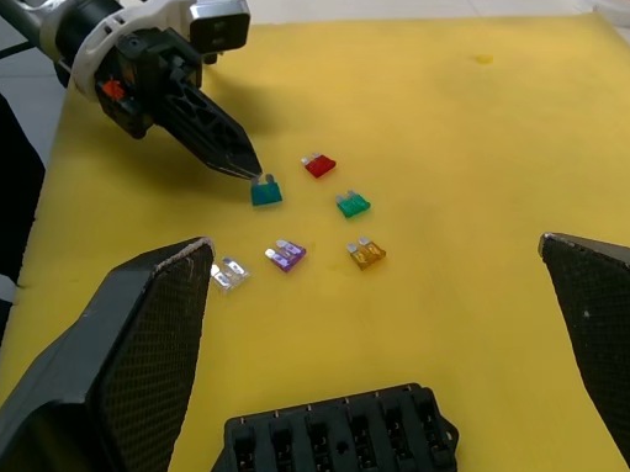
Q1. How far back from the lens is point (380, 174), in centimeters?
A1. about 34.6 cm

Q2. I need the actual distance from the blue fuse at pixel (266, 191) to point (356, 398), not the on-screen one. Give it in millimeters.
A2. about 148 mm

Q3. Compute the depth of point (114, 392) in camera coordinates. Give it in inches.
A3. about 2.5 in

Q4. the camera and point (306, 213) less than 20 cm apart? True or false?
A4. false

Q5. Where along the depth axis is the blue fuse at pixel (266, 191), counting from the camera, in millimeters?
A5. about 324 mm

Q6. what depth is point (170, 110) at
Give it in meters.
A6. about 0.299 m

